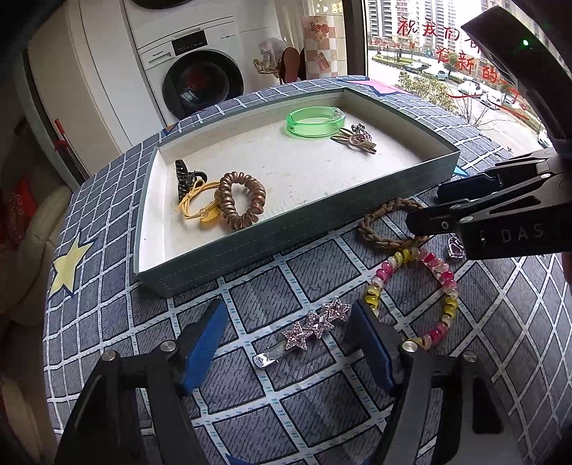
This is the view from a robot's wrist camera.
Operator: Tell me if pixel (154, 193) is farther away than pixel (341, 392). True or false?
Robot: true
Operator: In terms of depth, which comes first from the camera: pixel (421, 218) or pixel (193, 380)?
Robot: pixel (193, 380)
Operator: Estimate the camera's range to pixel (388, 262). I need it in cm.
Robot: Looks like 13.1 cm.
